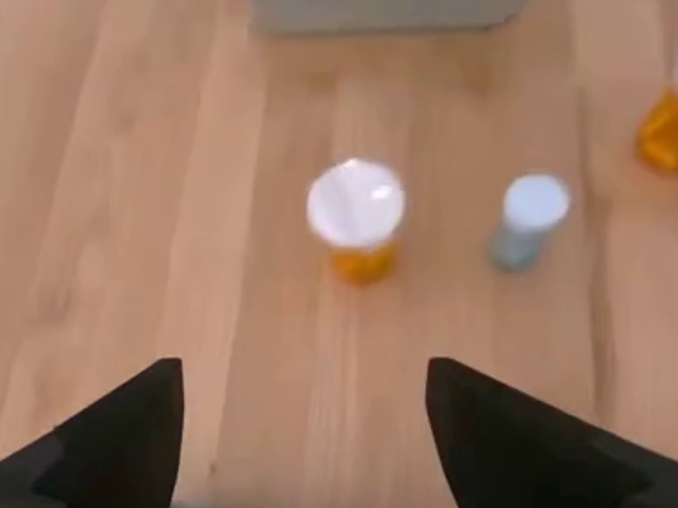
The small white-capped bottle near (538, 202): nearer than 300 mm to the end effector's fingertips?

yes

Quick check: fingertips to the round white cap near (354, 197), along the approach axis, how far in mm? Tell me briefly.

168 mm in the pointing direction.

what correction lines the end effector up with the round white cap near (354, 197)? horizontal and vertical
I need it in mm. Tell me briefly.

Shift it 35 mm to the right and 4 mm up.

